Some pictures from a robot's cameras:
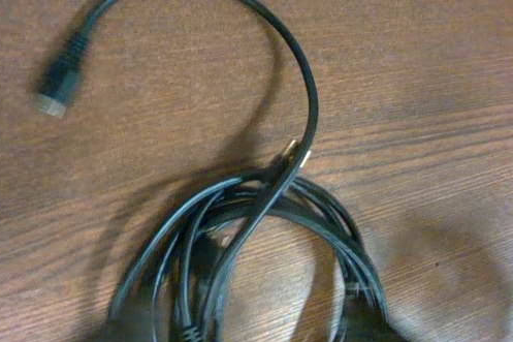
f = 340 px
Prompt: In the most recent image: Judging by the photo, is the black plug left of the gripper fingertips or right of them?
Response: left

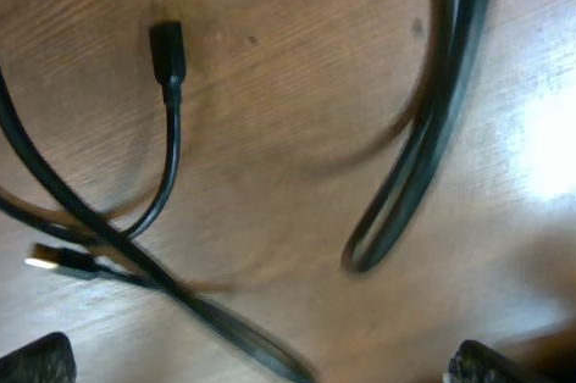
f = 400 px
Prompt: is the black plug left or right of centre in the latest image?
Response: left

